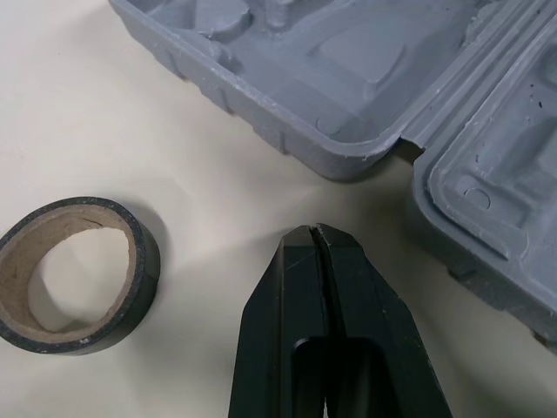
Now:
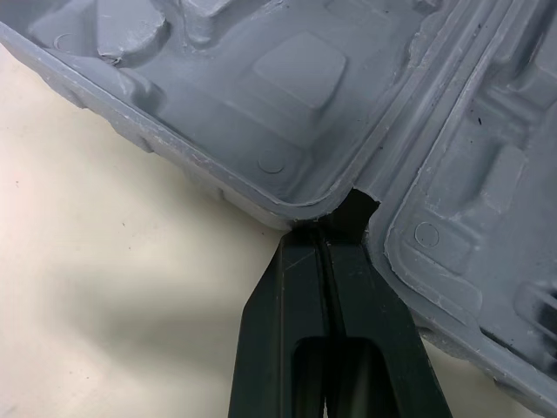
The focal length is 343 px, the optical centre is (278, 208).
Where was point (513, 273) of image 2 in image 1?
out of view
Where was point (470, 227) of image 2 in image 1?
moved
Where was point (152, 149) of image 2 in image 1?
moved
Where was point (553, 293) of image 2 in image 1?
out of view
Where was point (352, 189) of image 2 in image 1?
moved
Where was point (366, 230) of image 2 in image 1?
moved
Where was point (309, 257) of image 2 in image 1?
on the gripper
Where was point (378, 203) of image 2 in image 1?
moved
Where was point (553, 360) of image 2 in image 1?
out of view
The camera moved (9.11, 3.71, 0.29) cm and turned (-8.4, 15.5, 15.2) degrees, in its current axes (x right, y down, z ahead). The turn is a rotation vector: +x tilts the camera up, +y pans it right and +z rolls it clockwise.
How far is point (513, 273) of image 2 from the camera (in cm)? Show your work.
In image 1: out of view, so can't triangulate
Estimated depth ≈ 9.9 cm
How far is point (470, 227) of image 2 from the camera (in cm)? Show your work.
In image 1: it moved, so can't triangulate
Estimated depth ≈ 9.9 cm
